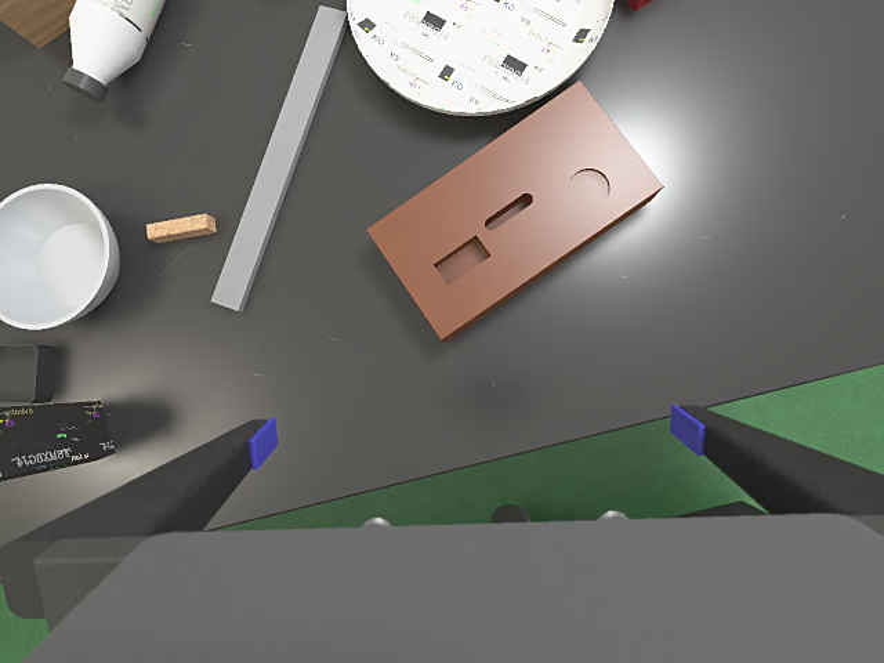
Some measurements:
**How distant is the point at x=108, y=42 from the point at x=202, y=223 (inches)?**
7 in

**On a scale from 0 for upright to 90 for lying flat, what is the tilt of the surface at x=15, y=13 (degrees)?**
0°

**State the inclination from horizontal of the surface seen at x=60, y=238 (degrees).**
1°

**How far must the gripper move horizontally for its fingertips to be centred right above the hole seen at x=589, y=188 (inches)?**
7 in

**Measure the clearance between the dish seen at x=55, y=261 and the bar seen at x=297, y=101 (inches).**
3 in

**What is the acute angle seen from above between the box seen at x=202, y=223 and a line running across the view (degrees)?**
9°

